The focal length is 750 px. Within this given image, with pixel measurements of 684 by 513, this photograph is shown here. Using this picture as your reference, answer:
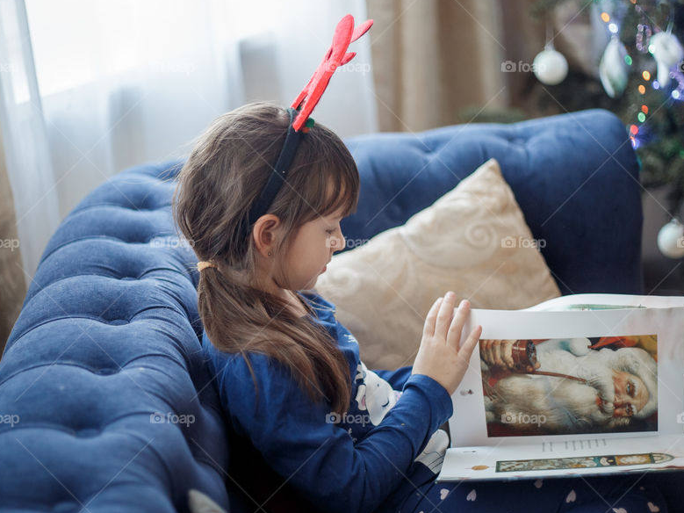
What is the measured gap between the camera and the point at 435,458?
3.75ft

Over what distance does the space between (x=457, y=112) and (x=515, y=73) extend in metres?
0.26

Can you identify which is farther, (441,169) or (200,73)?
(200,73)

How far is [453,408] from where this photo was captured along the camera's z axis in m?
1.11

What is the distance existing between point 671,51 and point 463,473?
3.71 feet

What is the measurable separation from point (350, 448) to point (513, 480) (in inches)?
9.3

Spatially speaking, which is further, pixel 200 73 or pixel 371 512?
pixel 200 73

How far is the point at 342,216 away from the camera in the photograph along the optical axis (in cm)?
108

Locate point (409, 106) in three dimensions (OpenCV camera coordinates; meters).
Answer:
(0.22, -0.48, 2.42)

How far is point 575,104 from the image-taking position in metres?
2.32

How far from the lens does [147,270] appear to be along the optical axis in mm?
1195

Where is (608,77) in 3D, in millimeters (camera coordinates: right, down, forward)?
(643, -431, 1822)

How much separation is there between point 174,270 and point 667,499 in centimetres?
84

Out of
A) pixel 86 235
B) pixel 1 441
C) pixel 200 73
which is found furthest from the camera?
pixel 200 73

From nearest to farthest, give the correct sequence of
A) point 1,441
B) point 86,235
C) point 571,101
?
point 1,441, point 86,235, point 571,101

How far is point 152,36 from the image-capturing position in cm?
184

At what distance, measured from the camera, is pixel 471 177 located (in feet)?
5.11

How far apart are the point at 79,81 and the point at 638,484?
4.65 feet

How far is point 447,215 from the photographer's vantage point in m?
1.47

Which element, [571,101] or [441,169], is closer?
[441,169]

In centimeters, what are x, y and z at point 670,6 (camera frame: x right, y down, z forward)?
(77, -58, 177)

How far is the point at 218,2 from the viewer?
1.97 meters

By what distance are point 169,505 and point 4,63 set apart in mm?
1142
